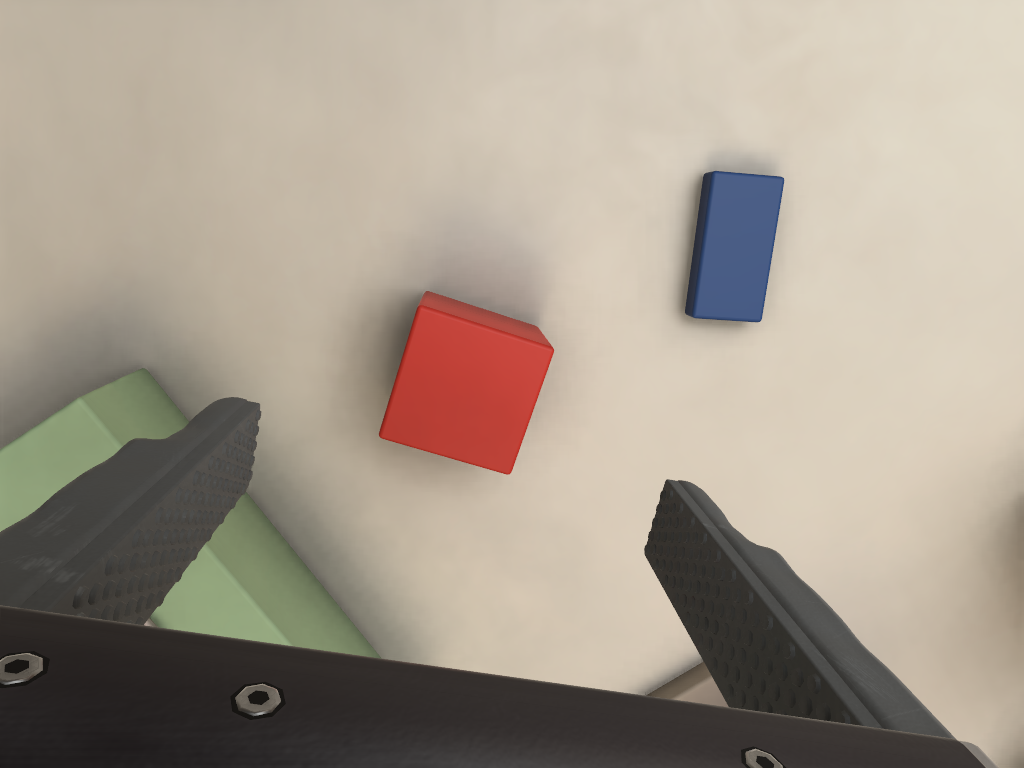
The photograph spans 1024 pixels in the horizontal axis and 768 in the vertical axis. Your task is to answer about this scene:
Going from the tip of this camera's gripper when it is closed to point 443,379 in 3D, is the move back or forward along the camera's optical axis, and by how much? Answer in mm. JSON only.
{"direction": "forward", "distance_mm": 96}

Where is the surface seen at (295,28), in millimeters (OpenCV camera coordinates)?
(-96, -158, 297)

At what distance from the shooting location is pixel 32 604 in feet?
0.27

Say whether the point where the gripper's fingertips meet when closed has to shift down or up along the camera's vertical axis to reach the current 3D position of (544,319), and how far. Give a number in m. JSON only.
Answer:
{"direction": "up", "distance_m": 0.059}

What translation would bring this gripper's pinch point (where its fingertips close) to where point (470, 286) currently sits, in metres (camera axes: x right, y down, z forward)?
(-0.007, -0.075, 0.147)

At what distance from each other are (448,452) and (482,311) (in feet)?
0.24

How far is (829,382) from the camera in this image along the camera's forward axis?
35.7cm

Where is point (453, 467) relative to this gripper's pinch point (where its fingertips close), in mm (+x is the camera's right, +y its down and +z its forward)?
(-17, 17, 169)

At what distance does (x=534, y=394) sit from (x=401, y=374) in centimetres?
5.6

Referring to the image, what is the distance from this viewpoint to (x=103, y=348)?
32.4 centimetres

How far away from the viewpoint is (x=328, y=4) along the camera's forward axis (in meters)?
0.30

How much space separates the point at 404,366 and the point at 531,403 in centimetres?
5.6

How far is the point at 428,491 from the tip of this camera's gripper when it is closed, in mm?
176

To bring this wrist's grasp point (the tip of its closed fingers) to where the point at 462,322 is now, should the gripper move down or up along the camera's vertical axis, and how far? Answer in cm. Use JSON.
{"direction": "up", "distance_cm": 5.2}

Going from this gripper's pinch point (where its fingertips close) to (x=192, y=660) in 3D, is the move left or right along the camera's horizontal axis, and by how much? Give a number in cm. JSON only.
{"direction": "left", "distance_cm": 1.7}

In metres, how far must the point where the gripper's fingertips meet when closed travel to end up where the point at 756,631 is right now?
0.08

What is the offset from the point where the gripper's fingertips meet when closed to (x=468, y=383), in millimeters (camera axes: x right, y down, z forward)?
(-5, -27, 97)

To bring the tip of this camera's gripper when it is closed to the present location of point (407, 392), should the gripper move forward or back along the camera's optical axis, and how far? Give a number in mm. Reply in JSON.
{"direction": "forward", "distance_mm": 96}

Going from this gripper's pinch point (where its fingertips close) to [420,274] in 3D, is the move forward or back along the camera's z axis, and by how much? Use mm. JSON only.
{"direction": "forward", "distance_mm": 144}

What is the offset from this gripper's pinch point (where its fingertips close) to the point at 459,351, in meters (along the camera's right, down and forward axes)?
(-0.008, -0.040, 0.093)
